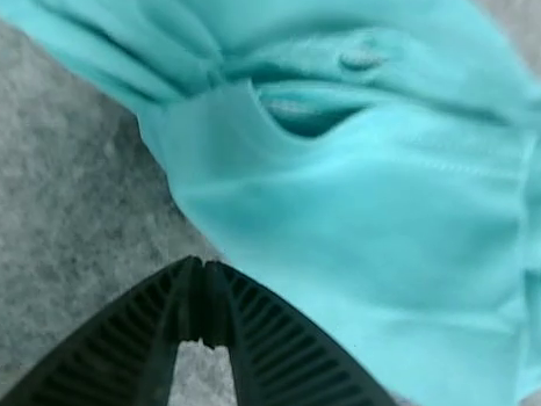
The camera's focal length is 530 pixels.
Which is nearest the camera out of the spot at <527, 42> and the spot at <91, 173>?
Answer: The spot at <91, 173>
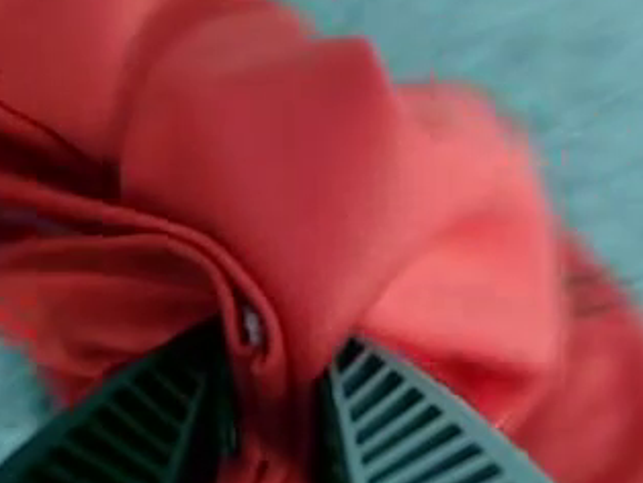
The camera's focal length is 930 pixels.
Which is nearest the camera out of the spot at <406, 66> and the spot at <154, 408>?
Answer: The spot at <154, 408>
